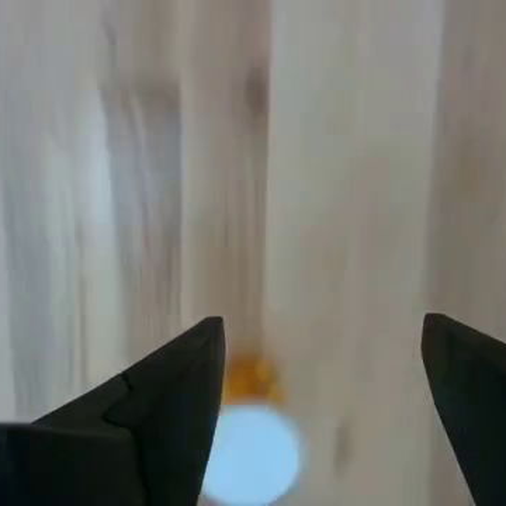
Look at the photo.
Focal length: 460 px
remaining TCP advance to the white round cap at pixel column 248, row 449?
1.9 in

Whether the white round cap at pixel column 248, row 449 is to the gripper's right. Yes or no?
No

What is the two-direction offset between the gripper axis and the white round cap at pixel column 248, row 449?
Left: 0.9 in, down: 3.1 in

